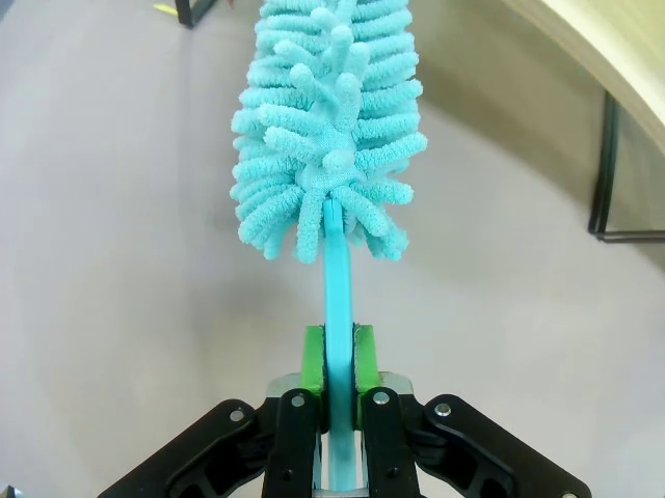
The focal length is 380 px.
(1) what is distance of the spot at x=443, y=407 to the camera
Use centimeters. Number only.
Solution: 9.6
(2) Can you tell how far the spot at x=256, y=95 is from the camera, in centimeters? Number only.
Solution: 11.7
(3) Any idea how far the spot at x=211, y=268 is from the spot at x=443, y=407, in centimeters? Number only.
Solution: 18.3
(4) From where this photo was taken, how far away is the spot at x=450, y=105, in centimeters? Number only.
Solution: 27.3
